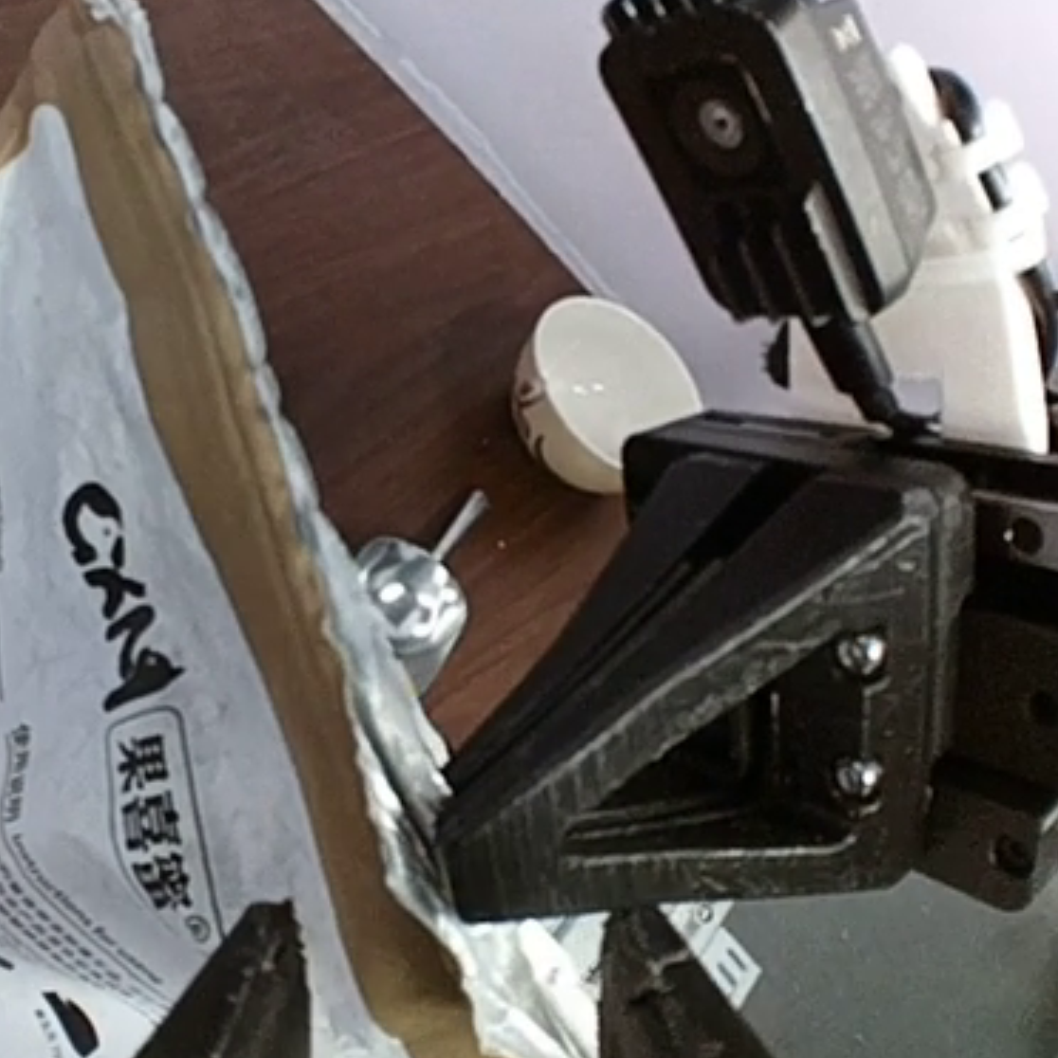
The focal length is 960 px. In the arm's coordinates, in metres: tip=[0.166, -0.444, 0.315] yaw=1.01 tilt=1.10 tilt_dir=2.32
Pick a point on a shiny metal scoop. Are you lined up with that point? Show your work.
Shiny metal scoop: at (410, 587)
Going straight down, the gripper lands at: (332, 965)
Gap right in the image ~ 0.109 m
Gap up in the image ~ 0.184 m
Image right, in the arm's axes = (cos(yaw), sin(yaw)) = (cos(1.01), sin(1.01)) = (0.532, 0.847)
Image up, in the arm's axes = (-sin(yaw), cos(yaw)) = (-0.847, 0.532)
Move = gap right * image right + gap up * image up = 0.109 * (0.532, 0.847) + 0.184 * (-0.847, 0.532) = (-0.098, 0.190) m
New position = tip + move = (0.166, -0.444) + (-0.098, 0.190) = (0.068, -0.254) m
Length of the move = sqrt((-0.098)**2 + 0.190**2) = 0.214 m
Lined up (within 0.02 m)? 0.214 >= 0.02, so no
